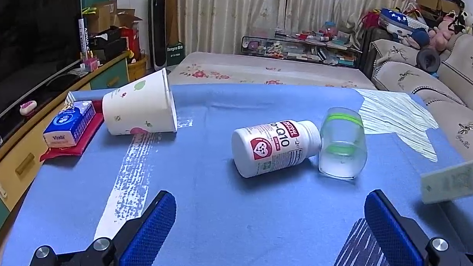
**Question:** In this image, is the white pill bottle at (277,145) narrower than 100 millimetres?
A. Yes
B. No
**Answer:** A.

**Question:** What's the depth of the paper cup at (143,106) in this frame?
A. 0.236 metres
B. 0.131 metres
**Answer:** A.

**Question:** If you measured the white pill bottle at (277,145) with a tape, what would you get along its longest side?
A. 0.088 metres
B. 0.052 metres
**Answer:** A.

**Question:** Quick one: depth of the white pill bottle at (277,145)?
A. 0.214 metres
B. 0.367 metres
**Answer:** A.

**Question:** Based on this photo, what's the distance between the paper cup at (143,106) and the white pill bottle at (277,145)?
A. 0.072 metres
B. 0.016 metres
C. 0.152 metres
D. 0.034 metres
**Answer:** C.

